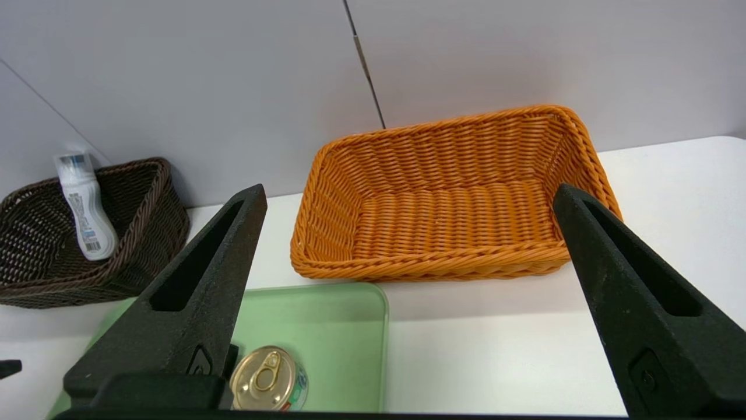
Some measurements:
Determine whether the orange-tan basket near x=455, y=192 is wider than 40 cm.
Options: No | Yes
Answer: No
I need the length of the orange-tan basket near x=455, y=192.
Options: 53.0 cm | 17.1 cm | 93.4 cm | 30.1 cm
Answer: 30.1 cm
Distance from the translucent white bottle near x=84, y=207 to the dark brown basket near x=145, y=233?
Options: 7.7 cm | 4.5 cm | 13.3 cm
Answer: 13.3 cm
